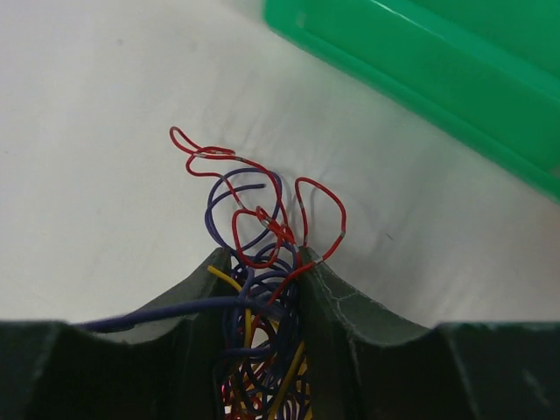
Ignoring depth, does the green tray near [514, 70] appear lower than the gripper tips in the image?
no
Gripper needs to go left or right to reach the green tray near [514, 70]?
right
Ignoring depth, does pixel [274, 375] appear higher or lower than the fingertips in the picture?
lower
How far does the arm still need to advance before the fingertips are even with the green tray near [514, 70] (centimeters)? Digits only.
0.8
